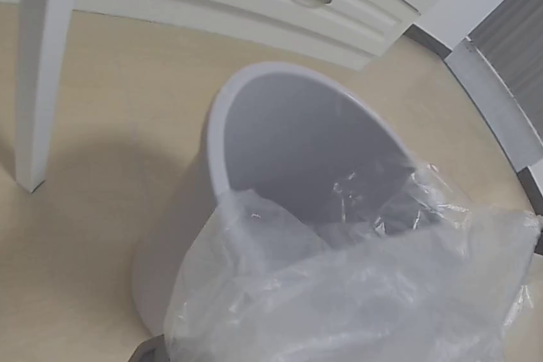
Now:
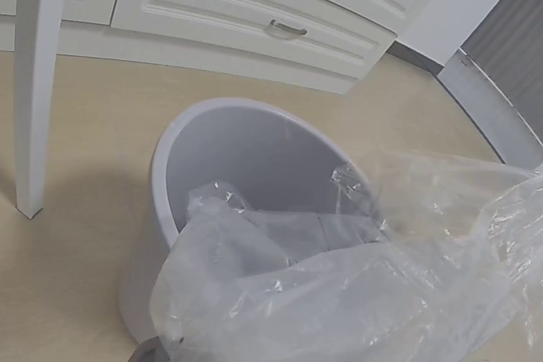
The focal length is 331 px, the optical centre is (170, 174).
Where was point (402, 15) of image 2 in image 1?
out of view
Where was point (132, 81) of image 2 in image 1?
[143, 41]
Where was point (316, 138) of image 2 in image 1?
[369, 116]
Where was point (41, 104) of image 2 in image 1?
[52, 56]
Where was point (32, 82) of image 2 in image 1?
[44, 26]
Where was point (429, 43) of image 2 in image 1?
[441, 25]
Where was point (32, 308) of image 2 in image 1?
[33, 296]
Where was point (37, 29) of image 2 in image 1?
out of view
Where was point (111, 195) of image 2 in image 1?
[122, 166]
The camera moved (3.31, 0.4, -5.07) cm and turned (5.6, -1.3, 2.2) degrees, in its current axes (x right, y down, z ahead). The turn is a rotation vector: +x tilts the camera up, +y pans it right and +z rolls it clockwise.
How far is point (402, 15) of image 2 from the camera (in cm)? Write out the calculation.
Match in image 1: out of view, so can't triangulate
Depth ≈ 72.4 cm
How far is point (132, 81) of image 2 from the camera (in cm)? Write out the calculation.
Match in image 1: (143, 41)
Lens distortion: too large to triangulate
Depth ≈ 65.5 cm
